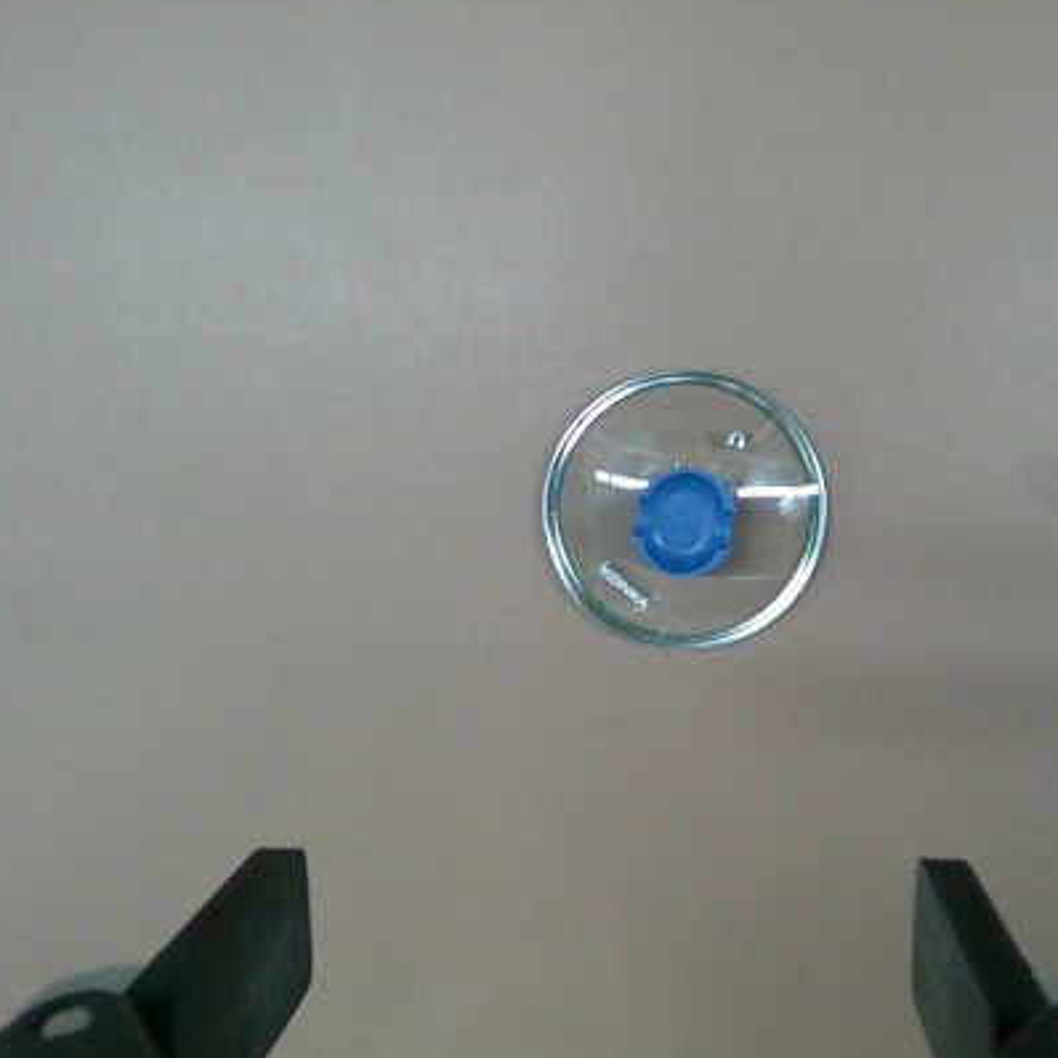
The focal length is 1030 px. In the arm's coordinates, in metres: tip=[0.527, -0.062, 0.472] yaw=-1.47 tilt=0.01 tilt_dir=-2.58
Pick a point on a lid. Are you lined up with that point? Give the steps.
Lid: pixel (684, 514)
Spot straight below the gripper: (659, 565)
Error right in the picture: about 0.015 m
Error up in the picture: about 0.031 m
Picture right, in the arm's axes = (cos(yaw), sin(yaw)) = (cos(-1.47), sin(-1.47)) = (0.101, -0.995)
Picture up, in the arm's axes = (-sin(yaw), cos(yaw)) = (0.995, 0.101)
Move = error right * picture right + error up * picture up = 0.015 * (0.101, -0.995) + 0.031 * (0.995, 0.101) = (0.032, -0.012) m
Goal = tip + move = (0.527, -0.062) + (0.032, -0.012) = (0.559, -0.074) m
Distance to move = sqrt(0.032^2 + (-0.012)^2) = 0.034 m
Lined up (within 0.02 m)? 0.034 >= 0.02, so no
